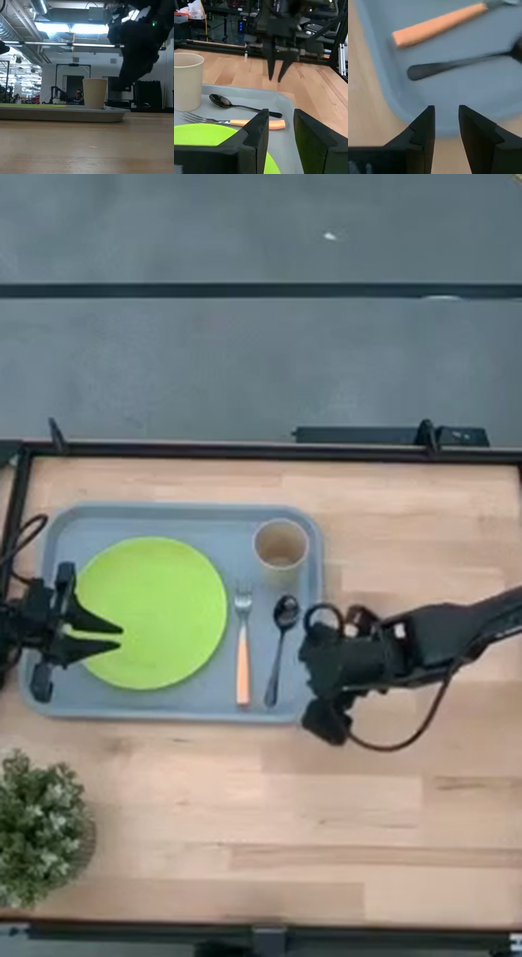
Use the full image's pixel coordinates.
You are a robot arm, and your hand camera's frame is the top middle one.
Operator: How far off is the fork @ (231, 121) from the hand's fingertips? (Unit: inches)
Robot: roughly 9.0 in
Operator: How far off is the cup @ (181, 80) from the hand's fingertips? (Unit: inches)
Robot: roughly 9.4 in
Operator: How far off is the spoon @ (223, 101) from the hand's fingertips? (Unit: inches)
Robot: roughly 10.7 in
